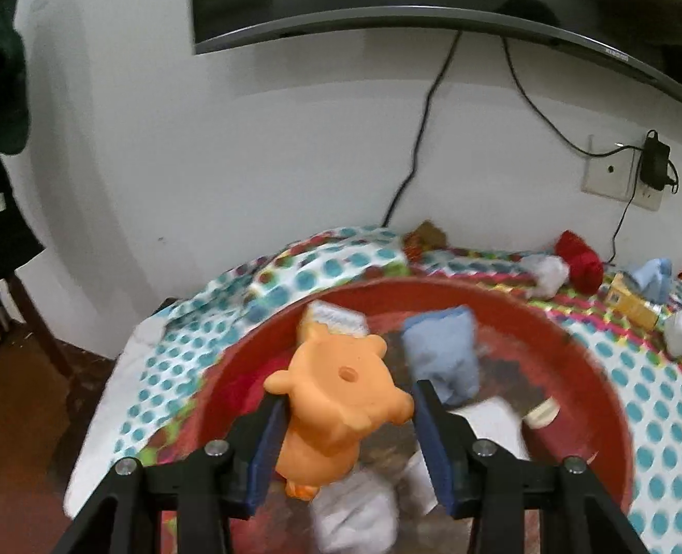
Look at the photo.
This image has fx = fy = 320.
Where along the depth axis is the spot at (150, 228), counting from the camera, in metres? 0.575 m, roughly.
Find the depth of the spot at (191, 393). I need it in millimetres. I'd say 426 mm.
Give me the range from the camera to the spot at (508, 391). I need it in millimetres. That's 235 mm.
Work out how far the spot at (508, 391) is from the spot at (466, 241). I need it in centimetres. Approximately 26.9 cm.
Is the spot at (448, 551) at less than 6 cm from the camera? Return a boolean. False
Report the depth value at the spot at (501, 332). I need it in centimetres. About 29.3 cm.
